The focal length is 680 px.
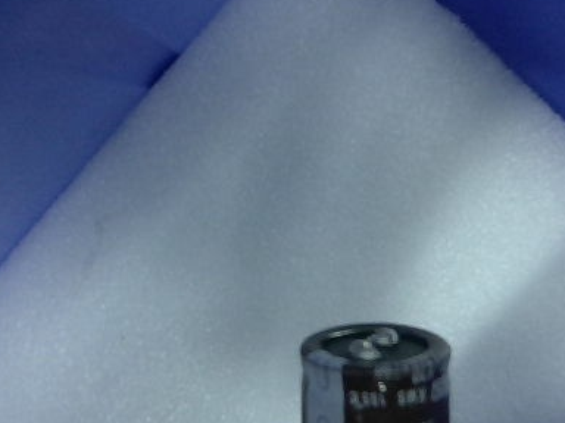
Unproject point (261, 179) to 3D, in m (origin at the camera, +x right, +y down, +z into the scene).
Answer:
(-0.007, -0.010, 0.222)

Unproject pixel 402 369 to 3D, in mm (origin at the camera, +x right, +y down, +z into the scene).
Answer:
(24, 31, 132)

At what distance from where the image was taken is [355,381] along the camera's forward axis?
13.2 cm

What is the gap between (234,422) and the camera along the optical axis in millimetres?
232

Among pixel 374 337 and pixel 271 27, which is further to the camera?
pixel 271 27

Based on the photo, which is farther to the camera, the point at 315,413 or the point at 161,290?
the point at 161,290

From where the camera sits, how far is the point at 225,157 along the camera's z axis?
0.725 feet

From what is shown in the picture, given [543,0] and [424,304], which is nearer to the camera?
[543,0]

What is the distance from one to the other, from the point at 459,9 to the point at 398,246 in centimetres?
7.8

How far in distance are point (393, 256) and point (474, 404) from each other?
0.060m

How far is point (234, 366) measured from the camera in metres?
0.230

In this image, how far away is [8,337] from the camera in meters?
0.230

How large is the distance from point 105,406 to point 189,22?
129mm

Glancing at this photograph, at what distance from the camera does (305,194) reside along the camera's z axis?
0.222 meters

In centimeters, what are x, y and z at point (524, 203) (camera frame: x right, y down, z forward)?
(8.1, -0.3, 22.2)

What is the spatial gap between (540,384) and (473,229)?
0.199 ft

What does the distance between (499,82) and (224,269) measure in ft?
0.356

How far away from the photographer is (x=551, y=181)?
22.1 cm

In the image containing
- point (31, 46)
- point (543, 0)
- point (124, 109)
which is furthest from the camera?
point (124, 109)

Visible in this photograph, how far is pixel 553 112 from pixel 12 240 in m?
0.178

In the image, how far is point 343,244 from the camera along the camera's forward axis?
224 mm

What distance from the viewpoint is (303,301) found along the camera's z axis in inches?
8.92

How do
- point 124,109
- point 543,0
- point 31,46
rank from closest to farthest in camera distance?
point 31,46, point 543,0, point 124,109
